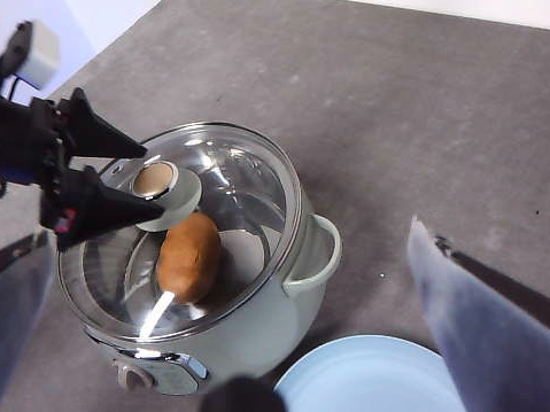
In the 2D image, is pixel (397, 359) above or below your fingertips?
Below.
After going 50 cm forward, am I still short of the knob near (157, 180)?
No.
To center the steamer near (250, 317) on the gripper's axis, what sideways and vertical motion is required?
1.3 cm to the right, 21.3 cm down.
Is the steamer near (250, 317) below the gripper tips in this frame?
Yes.
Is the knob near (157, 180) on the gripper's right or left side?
Left.
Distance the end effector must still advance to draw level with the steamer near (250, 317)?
Roughly 22.8 cm.
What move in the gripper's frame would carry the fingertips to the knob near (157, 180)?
6.7 cm to the left, 12.2 cm down, 29.6 cm forward.
